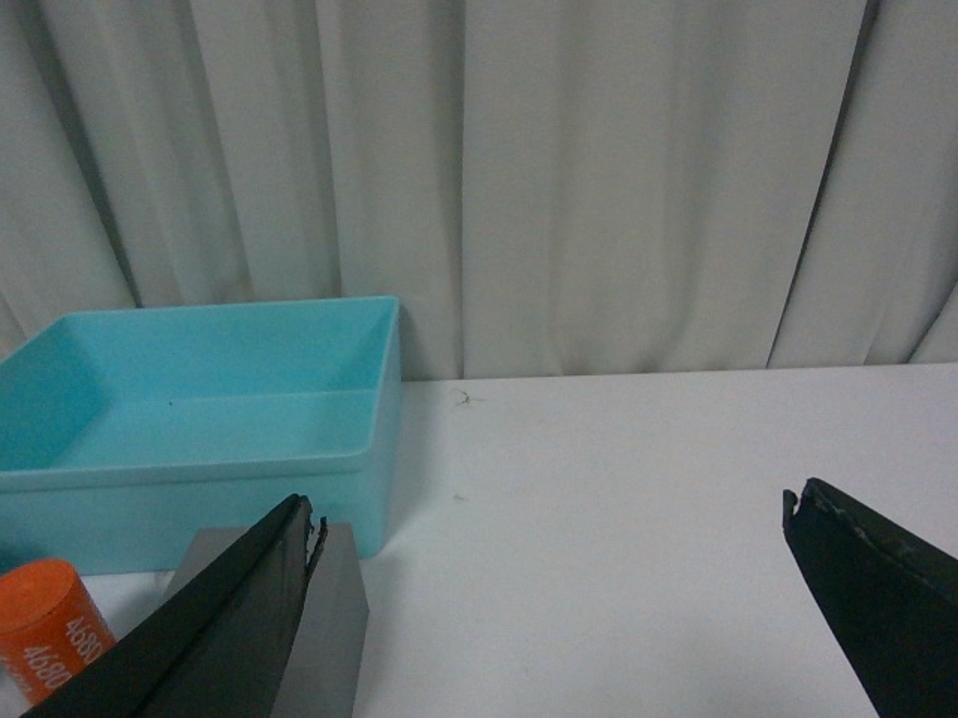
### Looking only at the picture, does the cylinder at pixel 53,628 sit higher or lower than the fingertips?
lower

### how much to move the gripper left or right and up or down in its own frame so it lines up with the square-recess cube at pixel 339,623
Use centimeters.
left: 8.2 and down: 20.1

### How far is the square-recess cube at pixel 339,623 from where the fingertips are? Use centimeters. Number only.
25.1

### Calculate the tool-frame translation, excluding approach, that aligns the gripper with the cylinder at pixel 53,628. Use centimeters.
left: 22.8 and down: 20.0

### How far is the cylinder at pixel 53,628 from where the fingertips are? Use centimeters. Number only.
32.5

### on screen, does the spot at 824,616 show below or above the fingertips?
below

